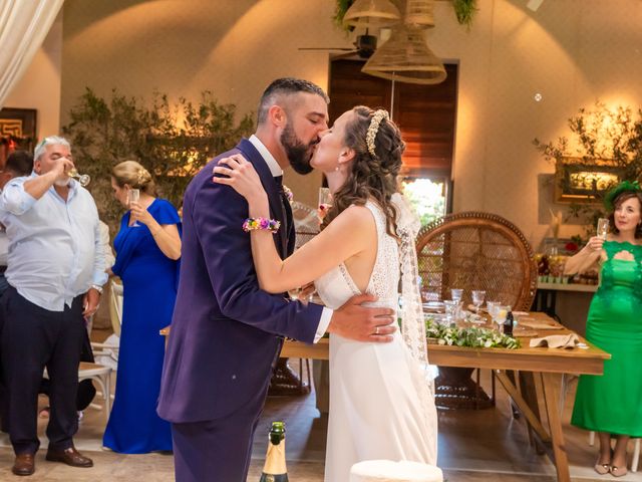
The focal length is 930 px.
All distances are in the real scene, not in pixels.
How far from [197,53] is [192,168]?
143 centimetres

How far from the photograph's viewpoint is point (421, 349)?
113 inches

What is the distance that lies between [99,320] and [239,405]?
8407 mm

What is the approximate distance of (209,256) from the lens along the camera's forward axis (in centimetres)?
225

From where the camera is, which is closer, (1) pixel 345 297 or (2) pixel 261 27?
(1) pixel 345 297

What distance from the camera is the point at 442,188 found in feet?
35.2

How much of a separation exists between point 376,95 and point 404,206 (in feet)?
26.9

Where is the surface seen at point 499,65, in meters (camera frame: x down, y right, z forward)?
(-2.01, 2.04, 10.70)

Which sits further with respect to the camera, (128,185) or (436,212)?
(436,212)

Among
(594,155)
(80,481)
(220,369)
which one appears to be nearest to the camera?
(220,369)

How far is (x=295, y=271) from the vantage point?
2414 millimetres

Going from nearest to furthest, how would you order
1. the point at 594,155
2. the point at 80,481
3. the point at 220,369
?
the point at 220,369 < the point at 80,481 < the point at 594,155

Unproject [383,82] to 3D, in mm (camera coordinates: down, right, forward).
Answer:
(-1841, 730, 10875)

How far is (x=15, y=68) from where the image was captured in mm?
4219

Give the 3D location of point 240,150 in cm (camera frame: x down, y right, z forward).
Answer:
(-24, -21, 243)

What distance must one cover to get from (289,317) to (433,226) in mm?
4339

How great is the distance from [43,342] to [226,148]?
595 centimetres

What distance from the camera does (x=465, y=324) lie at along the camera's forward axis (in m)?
4.88

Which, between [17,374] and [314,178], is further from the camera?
[314,178]

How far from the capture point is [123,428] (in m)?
5.25

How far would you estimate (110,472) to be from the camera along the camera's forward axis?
484 cm

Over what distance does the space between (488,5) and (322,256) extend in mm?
8822

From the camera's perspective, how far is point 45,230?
15.6ft
